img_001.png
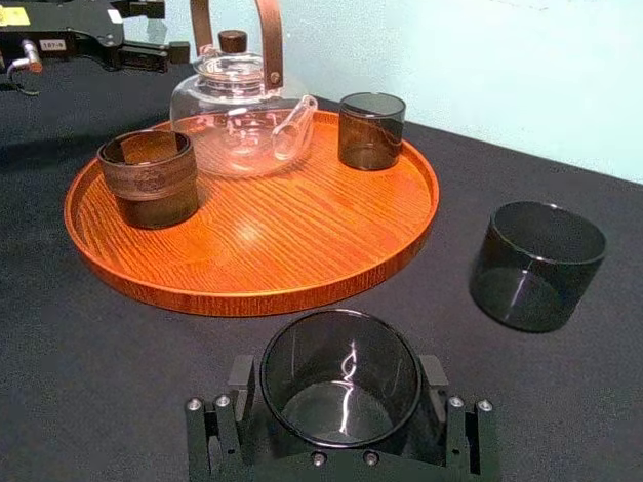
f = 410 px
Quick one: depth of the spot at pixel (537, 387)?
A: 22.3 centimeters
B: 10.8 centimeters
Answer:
A
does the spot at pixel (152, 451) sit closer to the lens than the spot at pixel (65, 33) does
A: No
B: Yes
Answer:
B
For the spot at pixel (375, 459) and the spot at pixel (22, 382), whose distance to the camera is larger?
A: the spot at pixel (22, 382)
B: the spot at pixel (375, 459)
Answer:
A
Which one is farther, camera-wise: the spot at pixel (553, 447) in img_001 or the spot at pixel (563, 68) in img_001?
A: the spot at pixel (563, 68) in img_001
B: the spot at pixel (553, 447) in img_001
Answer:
A
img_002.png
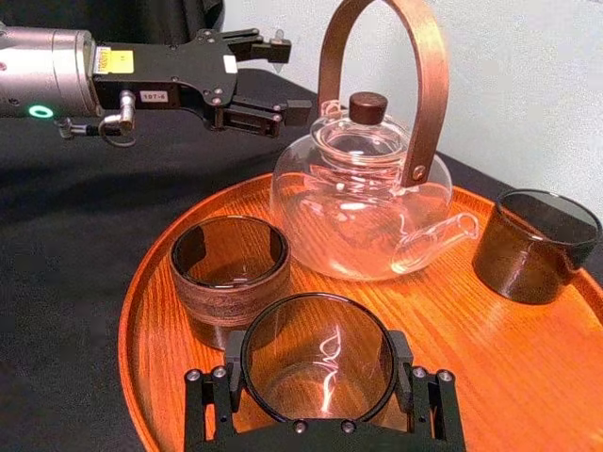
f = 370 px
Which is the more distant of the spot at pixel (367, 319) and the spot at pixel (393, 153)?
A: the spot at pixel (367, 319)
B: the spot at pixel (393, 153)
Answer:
B
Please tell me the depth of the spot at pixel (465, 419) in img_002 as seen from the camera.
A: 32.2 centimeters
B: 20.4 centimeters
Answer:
B
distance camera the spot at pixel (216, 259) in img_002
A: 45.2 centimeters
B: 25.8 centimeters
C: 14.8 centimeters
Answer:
B
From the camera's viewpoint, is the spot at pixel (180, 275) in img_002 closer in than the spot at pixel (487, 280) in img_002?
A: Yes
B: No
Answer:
A
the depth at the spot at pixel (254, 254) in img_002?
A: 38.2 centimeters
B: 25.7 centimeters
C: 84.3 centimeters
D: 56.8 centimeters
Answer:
B
